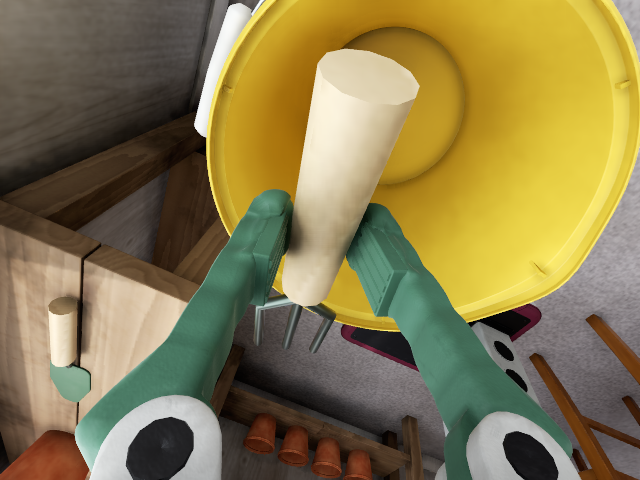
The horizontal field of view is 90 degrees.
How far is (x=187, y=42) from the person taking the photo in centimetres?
67.6

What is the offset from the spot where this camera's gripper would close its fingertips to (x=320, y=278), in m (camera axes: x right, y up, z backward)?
(0.000, -0.022, -0.001)

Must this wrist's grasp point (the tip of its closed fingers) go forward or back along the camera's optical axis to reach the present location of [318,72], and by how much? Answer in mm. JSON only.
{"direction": "back", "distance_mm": 58}

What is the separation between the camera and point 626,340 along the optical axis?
44.47 inches

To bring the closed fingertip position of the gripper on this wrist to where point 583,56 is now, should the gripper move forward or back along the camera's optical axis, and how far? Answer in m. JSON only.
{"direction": "forward", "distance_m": 0.054}

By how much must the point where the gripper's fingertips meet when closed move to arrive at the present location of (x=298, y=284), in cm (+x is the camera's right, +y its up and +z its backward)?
(-1.0, -2.5, -0.8)

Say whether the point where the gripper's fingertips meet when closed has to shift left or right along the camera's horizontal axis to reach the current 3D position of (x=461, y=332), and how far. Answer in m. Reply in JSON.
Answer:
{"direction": "right", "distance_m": 0.037}

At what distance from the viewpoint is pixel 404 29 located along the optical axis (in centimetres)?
38.4

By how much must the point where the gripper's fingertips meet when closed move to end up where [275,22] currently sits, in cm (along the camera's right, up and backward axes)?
(-2.7, 12.3, -5.3)

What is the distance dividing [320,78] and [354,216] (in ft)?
0.145

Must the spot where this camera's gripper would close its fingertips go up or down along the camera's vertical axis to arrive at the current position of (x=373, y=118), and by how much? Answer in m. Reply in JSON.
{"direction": "up", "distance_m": 0.023}

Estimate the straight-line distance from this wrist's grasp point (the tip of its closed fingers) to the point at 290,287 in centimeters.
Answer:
3.5

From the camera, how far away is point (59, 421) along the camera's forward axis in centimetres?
55.8

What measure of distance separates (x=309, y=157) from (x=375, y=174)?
20mm

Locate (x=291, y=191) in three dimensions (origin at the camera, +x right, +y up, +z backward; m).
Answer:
(-0.032, 0.055, -0.363)

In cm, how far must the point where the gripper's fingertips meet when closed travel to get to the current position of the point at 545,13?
19.2

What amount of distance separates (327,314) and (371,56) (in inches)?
6.29

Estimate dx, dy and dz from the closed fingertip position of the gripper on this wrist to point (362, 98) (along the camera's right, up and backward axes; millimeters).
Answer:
(9, 27, 64)

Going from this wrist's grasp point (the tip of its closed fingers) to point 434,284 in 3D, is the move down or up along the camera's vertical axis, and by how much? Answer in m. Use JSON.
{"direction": "down", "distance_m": 0.019}

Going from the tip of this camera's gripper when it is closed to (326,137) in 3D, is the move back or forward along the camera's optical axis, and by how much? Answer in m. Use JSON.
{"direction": "back", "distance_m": 0.053}
